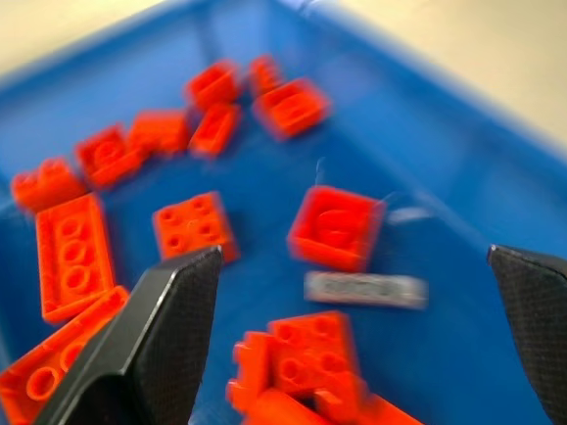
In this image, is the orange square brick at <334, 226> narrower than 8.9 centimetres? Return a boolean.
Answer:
True
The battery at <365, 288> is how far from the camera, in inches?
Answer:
6.5 inches.
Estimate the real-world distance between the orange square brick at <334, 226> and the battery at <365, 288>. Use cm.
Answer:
3.3 centimetres.
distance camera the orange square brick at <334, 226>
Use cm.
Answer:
18.0 centimetres.
